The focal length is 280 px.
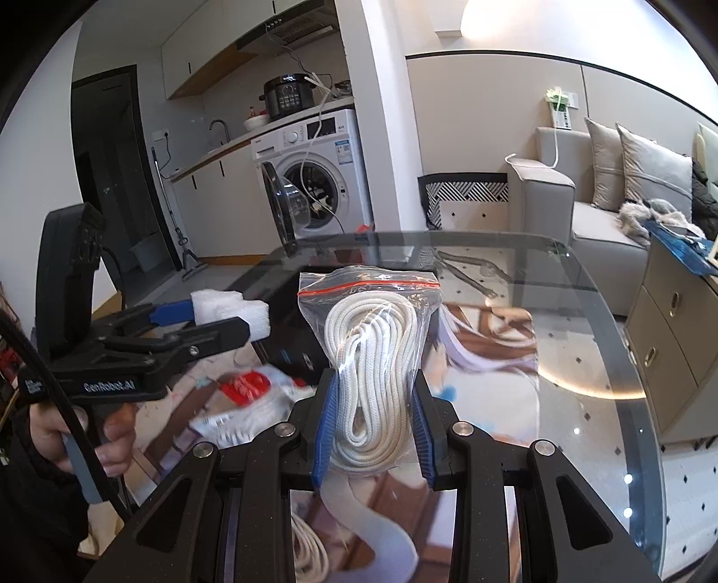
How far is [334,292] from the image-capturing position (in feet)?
0.466

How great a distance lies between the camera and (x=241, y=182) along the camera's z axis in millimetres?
1470

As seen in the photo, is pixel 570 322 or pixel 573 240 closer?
pixel 570 322

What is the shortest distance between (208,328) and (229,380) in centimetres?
19.2

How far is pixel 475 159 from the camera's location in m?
1.343

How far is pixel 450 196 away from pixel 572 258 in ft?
4.134

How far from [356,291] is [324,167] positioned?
1.208 metres

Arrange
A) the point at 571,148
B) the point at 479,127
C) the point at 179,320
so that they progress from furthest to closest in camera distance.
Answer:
the point at 479,127 > the point at 571,148 > the point at 179,320

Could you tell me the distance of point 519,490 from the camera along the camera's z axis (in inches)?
2.39

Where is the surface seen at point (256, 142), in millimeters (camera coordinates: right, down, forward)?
(-618, -895, 1169)

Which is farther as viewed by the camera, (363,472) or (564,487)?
(363,472)

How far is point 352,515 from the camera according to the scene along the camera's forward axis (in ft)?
0.519

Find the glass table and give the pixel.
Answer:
(583,358)

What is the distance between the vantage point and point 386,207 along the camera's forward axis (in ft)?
3.939

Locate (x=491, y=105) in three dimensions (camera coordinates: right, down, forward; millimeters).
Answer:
(659, -1137, 1099)

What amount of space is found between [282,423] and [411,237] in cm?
57.0

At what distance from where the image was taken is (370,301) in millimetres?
133

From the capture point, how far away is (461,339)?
0.292 metres
